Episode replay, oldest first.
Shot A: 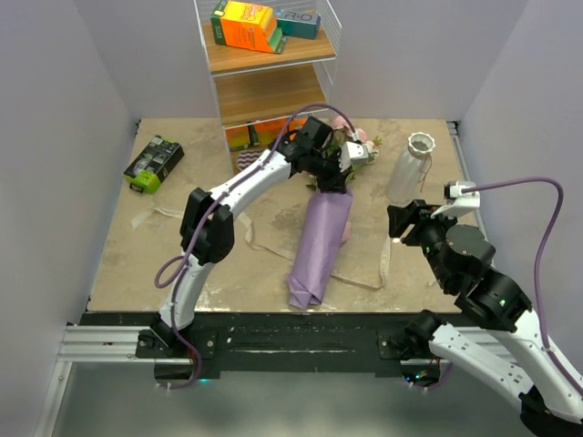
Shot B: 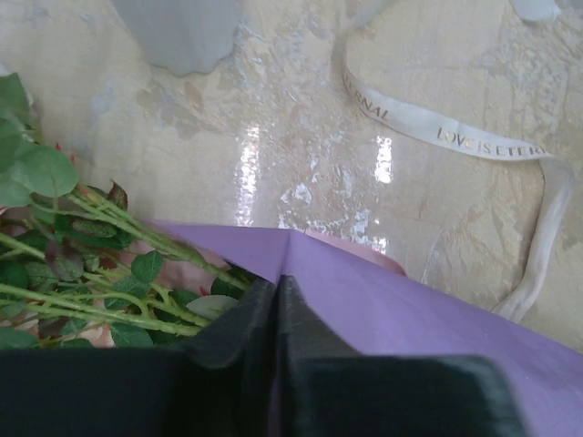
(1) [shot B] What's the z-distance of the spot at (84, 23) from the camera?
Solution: About 0.286 m
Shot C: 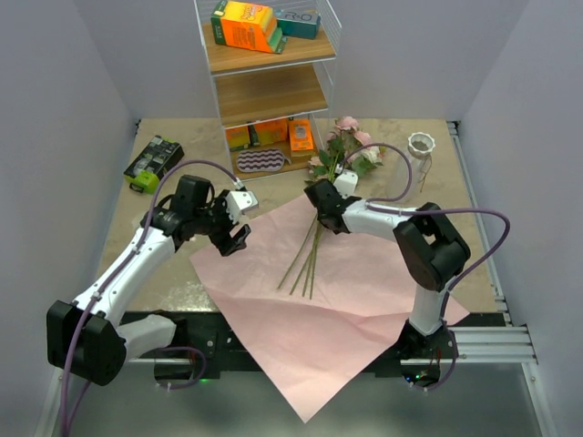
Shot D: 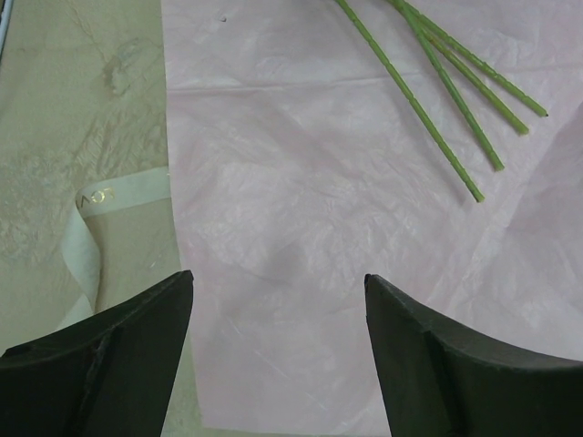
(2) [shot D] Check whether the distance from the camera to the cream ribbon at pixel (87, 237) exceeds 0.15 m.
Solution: Yes
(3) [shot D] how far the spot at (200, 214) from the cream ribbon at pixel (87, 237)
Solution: About 0.084 m
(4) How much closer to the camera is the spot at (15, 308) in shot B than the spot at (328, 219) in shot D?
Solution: 0.077 m
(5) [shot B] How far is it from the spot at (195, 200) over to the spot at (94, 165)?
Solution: About 0.084 m
